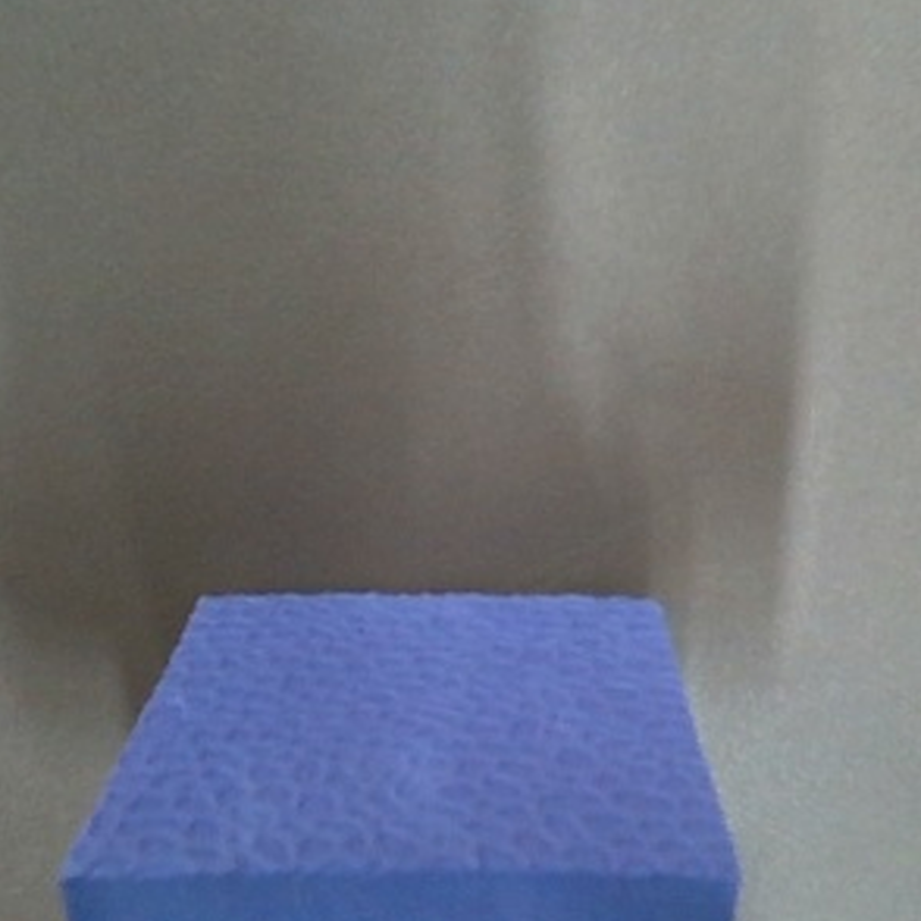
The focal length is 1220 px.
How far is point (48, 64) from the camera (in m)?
0.142
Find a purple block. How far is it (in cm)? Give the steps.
Location: (402, 872)
Edge pixels: (67, 905), (734, 905)
Span in the image = 734 - 67 = 667 px
Physical span ≈ 5.8 cm
Depth = focal length · physical span / span in the image = 1220 · 5.8 / 667 = 10.6 cm
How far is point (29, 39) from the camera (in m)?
0.141
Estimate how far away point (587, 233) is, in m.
0.152
